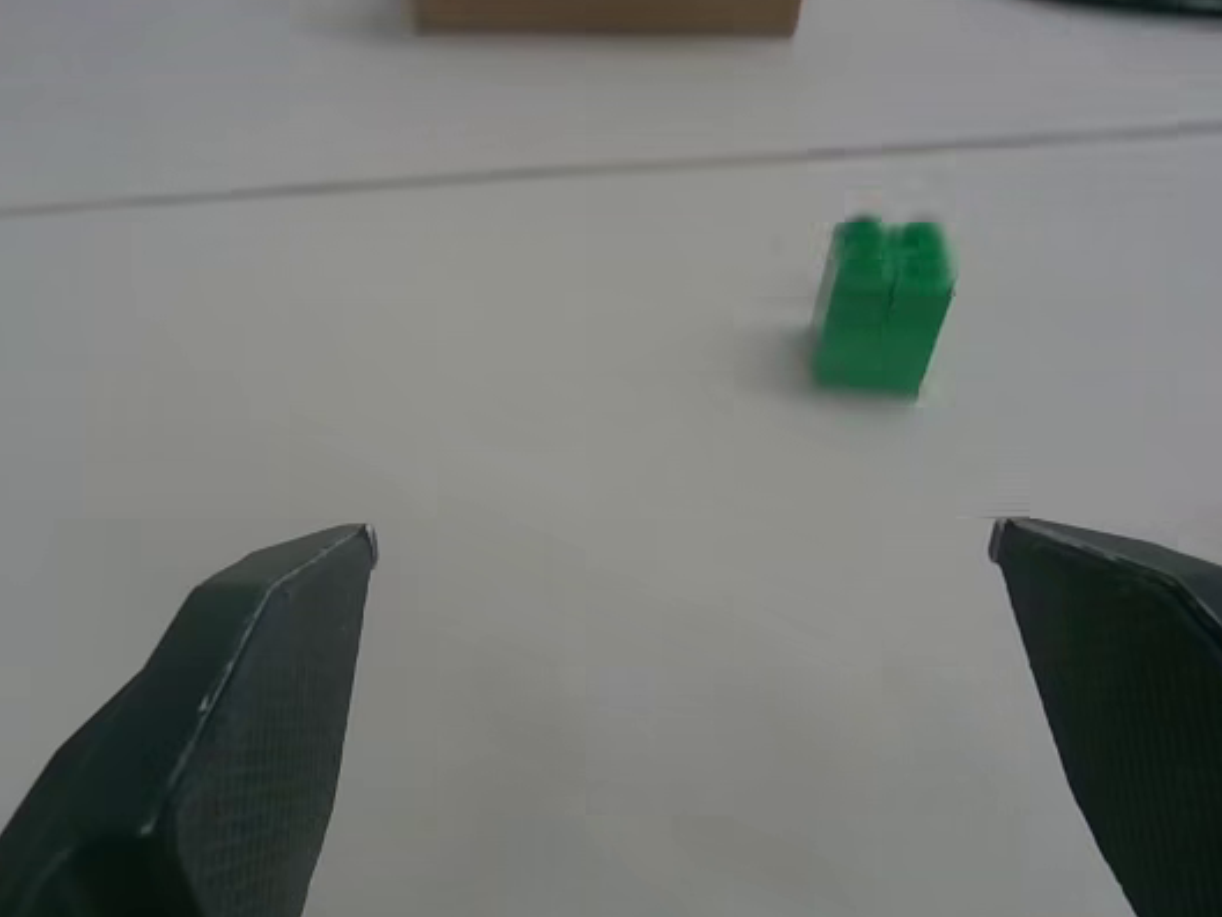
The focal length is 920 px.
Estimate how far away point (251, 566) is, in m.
0.08
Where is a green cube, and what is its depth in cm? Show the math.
Pixel: (880, 304)
Edges: (871, 395), (893, 222)
Size in the image = √((893 - 871)² + (395 - 222)²) = 174 px
Actual size ≈ 4.5 cm
Depth = focal length × actual size / size in the image = 920 × 4.5 / 174 = 23.8 cm
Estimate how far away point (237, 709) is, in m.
0.07
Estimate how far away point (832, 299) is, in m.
0.22
